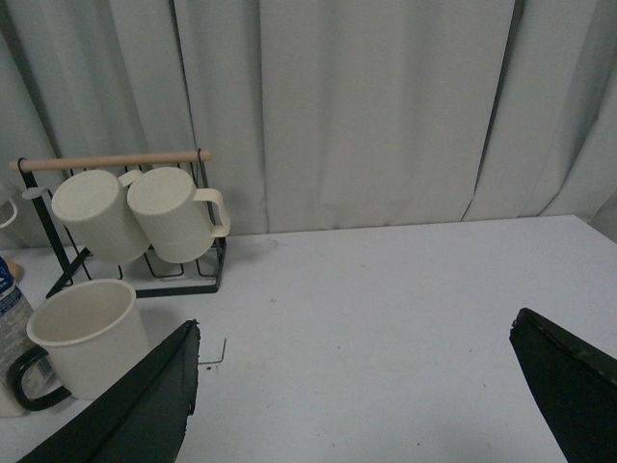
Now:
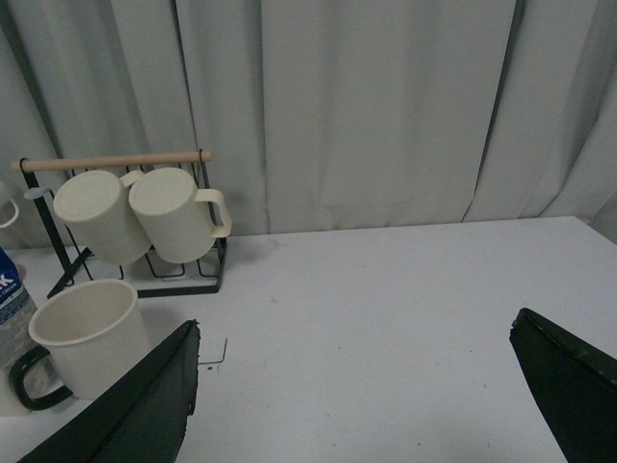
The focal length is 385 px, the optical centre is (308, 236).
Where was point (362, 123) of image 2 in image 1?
[362, 123]
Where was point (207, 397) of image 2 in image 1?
[206, 398]
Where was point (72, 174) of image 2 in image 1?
[71, 173]
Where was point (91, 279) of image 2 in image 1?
[89, 279]
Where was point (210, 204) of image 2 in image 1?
[209, 203]
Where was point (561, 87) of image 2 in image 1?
[561, 86]
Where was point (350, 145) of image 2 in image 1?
[349, 144]
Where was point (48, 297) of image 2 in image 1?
[47, 297]
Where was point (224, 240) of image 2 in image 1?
[223, 240]
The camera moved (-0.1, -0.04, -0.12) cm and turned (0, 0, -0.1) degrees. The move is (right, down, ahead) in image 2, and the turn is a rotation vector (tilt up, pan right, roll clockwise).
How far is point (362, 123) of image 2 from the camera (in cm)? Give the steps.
Match in image 1: (362, 123)
Lens distortion: small
Corrected for the turn = (362, 123) rotated by (0, 0, 0.1) degrees = (362, 123)
Disparity in x = 362 − 362 = 0 px, too small to triangulate
Depth ≈ 53.9 cm
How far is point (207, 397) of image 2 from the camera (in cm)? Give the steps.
Match in image 1: (206, 398)
Lens distortion: small
Corrected for the turn = (206, 398) rotated by (0, 0, 0.1) degrees = (206, 398)
Disparity in x = 206 − 207 = -1 px, too small to triangulate
Depth ≈ 38.0 cm
